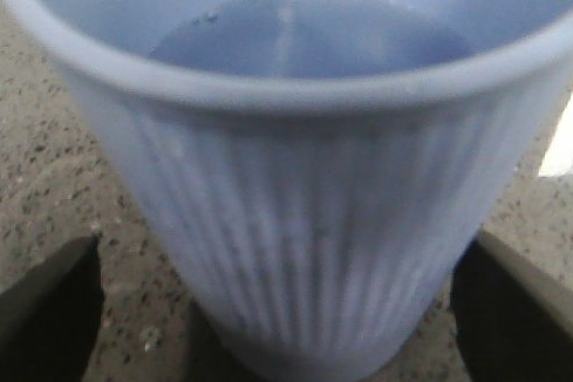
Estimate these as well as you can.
Lining up with the pale blue ribbed cup seen at (314, 207) — what's the left/right and up/down move for the gripper in cm? Roughly is fine. Reply in plain English.
To aim the arm at the pale blue ribbed cup seen at (314, 207), jog it 0cm right and 4cm up.

